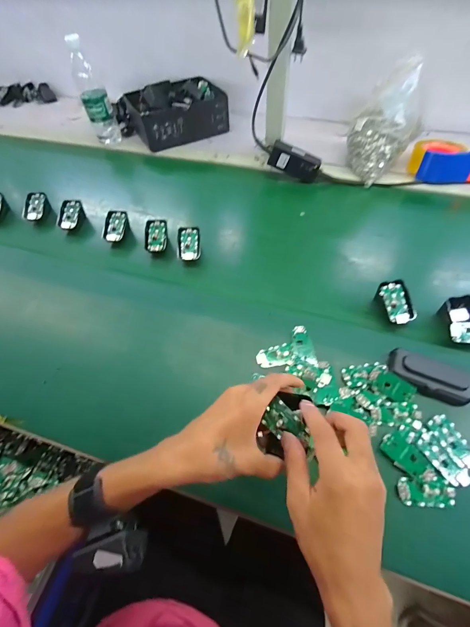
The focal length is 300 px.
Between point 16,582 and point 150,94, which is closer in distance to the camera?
point 16,582

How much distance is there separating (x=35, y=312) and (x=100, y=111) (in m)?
0.573

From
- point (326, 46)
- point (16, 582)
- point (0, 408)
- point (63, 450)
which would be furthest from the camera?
point (326, 46)

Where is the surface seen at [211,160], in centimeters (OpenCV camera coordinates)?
(-6.1, -39.8, 77.0)

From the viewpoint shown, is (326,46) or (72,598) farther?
(326,46)

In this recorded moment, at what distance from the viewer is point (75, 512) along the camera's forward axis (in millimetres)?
274

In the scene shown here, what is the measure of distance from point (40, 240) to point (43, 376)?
336mm

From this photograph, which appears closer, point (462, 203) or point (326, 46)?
point (462, 203)

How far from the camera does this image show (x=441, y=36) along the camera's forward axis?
3.745ft

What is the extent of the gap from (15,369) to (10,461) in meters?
0.149

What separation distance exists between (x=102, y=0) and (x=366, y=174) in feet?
3.865

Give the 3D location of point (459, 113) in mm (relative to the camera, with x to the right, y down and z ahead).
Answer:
(924, -824, 1219)

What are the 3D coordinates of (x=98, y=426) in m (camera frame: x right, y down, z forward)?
(-0.261, 0.218, 0.569)

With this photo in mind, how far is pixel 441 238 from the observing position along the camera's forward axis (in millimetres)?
756

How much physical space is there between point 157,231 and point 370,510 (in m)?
0.546

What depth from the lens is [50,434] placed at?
50.2cm

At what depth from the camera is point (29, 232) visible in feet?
2.194

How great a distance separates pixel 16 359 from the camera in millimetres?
499

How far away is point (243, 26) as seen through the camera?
0.838 ft

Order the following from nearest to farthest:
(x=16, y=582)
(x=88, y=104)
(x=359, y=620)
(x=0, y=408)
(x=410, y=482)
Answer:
(x=359, y=620)
(x=16, y=582)
(x=410, y=482)
(x=0, y=408)
(x=88, y=104)

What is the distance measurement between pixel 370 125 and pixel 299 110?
0.424m

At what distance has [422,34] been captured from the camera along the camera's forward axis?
1153 mm

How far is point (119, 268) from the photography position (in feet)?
1.994
